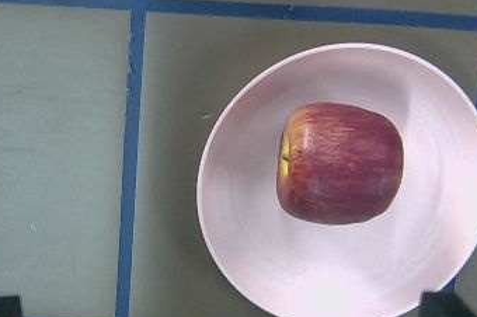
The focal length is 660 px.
### When grasped by the same hand, would the small pink bowl located at (361, 274) stick out less far from the fingers than the apple? Format: JSON
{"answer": "no"}

### Suppose the right arm holds the apple and the left arm holds the small pink bowl located at (361, 274), each across its width. Which arm has its fingers farther apart, right arm or left arm? Format: JSON
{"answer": "left arm"}

